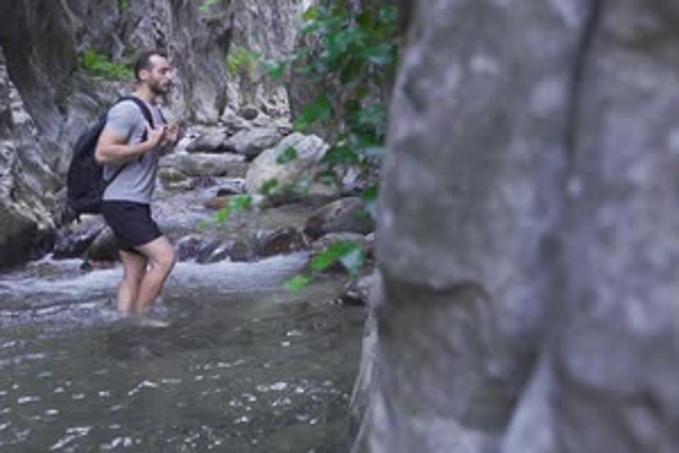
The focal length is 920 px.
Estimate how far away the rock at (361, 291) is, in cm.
684.8
